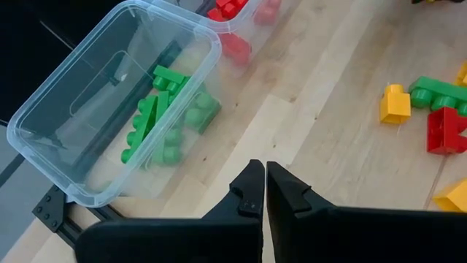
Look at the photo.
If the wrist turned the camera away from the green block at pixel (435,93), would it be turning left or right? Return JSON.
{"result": "left"}
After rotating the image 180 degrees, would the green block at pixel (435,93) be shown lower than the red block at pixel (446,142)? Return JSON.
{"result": "yes"}
